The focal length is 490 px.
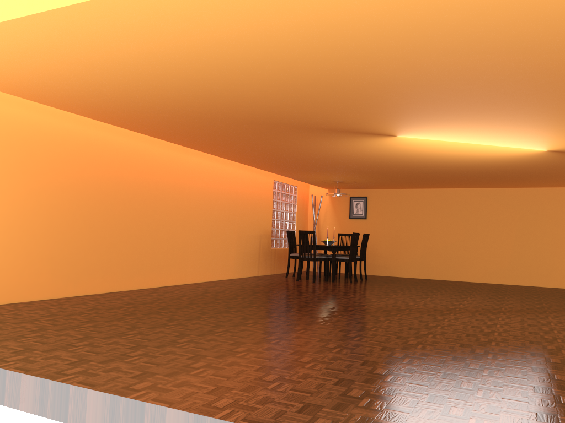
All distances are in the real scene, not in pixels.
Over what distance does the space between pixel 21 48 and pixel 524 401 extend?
3.20 m

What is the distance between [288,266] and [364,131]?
402cm

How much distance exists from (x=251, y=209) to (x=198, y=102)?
173 inches

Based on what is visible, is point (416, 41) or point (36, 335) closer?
point (416, 41)

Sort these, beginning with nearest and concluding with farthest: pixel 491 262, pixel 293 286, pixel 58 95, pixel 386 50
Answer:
pixel 386 50 < pixel 58 95 < pixel 293 286 < pixel 491 262

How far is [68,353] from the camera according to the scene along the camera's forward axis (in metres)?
2.65

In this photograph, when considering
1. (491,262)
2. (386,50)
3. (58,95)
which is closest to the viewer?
(386,50)

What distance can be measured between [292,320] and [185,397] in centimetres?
205

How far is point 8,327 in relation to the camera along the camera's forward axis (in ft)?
10.8

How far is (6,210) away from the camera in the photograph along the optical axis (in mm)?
4275

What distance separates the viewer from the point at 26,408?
7.30 feet

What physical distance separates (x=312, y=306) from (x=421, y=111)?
2.15 meters

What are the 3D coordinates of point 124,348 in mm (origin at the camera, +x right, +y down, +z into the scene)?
(-905, 788, 2801)

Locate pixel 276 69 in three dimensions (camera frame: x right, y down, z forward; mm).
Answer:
(-39, -883, 3042)

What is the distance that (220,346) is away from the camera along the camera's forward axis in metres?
2.96

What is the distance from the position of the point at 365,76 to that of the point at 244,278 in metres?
5.12

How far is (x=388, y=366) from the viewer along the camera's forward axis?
8.63 feet

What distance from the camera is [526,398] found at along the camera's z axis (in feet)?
7.11

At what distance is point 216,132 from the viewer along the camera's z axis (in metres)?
4.96

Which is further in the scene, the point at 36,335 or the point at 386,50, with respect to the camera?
the point at 36,335

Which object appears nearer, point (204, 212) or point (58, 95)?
point (58, 95)

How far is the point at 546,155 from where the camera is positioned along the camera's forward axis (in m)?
5.53

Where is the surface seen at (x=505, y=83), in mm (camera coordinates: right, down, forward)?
(1427, -822, 3137)
